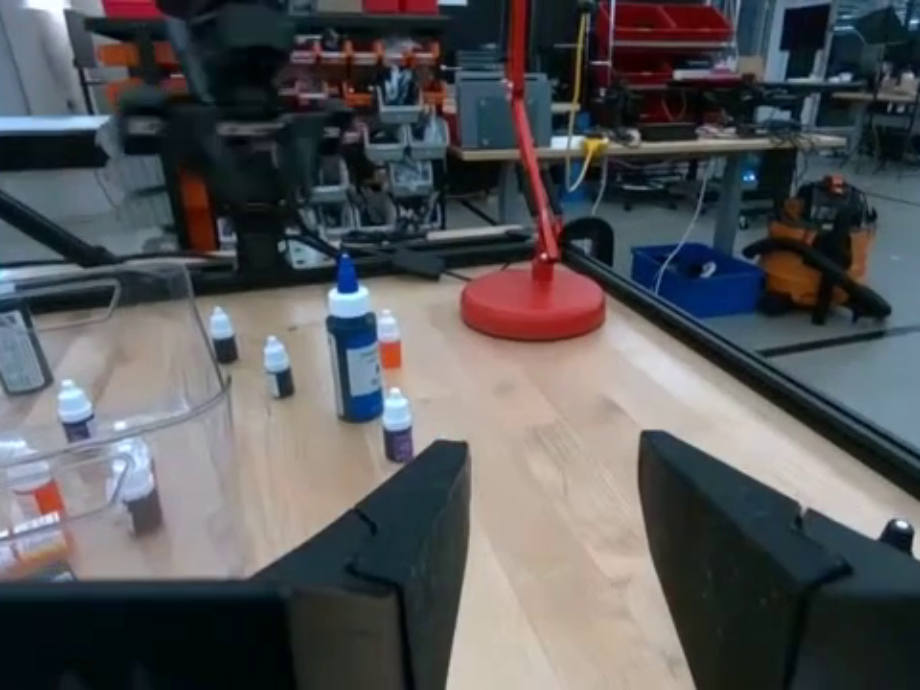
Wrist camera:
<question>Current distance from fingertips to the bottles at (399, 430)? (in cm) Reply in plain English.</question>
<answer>The separation between the fingertips and the bottles at (399, 430) measures 30.6 centimeters.</answer>
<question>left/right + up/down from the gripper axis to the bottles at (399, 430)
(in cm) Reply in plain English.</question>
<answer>To center the bottles at (399, 430) on the tool axis, the gripper moves 7.4 centimeters left and 13.8 centimeters down.</answer>
